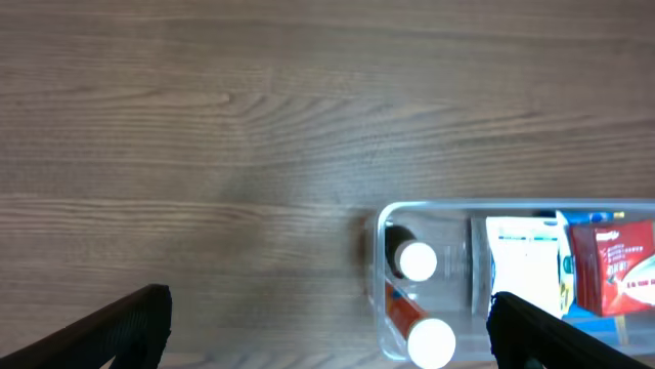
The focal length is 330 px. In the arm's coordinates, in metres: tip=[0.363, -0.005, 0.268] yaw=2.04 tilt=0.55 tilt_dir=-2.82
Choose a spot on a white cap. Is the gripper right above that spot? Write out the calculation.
White cap: pixel (431, 339)
Going straight down, the gripper lands at: (305, 238)
Gap right in the image ≈ 0.086 m
Gap up in the image ≈ -0.061 m
Image right, in the arm's axes = (cos(yaw), sin(yaw)) = (cos(2.04), sin(2.04)) = (-0.452, 0.892)
Image up, in the arm's axes = (-sin(yaw), cos(yaw)) = (-0.892, -0.452)
Move = gap right × image right + gap up × image up = 0.086 × (-0.452, 0.892) + (-0.061) × (-0.892, -0.452) = (0.016, 0.104) m
New position = tip + move = (0.363, -0.005) + (0.016, 0.104) = (0.379, 0.099) m
Distance to move = √(0.016² + 0.104²) = 0.105 m
Lined up (within 0.02 m)? 0.105 ≥ 0.02, so no
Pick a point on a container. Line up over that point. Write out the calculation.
Container: pixel (437, 219)
Going straight down, the gripper lands at: (305, 238)
Gap right in the image ≈ 0.150 m
Gap up in the image ≈ 0.022 m
Image right, in the arm's axes = (cos(yaw), sin(yaw)) = (cos(2.04), sin(2.04)) = (-0.452, 0.892)
Image up, in the arm's axes = (-sin(yaw), cos(yaw)) = (-0.892, -0.452)
Move = gap right × image right + gap up × image up = 0.150 × (-0.452, 0.892) + 0.022 × (-0.892, -0.452) = (-0.087, 0.124) m
New position = tip + move = (0.363, -0.005) + (-0.087, 0.124) = (0.276, 0.119) m
Distance to move = √((-0.087)² + 0.124²) = 0.151 m
Lined up before moving (within 0.02 m)? 0.151 ≥ 0.02, so no
